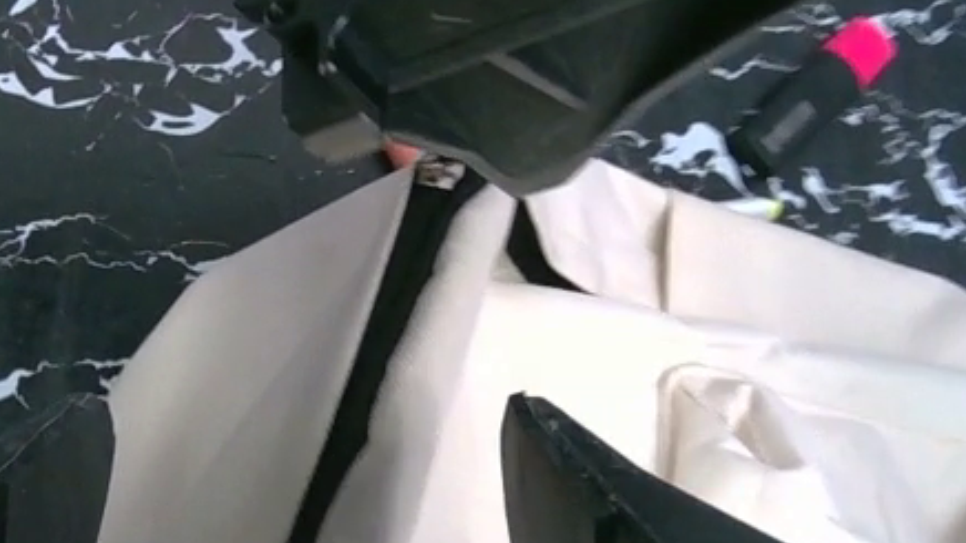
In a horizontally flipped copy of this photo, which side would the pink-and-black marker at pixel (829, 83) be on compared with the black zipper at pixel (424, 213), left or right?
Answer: Left.
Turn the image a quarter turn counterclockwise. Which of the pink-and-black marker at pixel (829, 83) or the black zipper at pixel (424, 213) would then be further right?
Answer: The black zipper.
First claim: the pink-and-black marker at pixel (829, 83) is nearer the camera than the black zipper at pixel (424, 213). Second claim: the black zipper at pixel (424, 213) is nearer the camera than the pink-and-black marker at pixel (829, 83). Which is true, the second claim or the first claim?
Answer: The second claim.
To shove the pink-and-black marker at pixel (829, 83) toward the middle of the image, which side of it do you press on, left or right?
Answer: Right.
